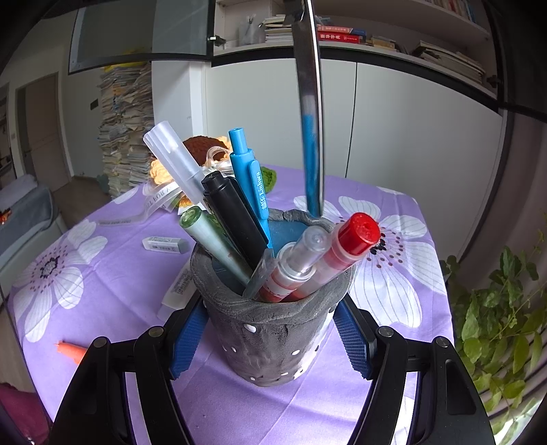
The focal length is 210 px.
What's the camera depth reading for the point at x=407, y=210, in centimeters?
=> 32 cm
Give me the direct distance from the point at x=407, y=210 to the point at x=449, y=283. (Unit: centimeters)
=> 29 cm
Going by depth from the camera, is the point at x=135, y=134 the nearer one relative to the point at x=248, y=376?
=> no
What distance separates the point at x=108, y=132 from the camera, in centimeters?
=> 99 cm
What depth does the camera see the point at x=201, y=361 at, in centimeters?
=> 13 cm
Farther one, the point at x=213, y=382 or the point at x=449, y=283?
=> the point at x=449, y=283
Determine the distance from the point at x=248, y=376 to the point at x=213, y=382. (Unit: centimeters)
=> 3 cm
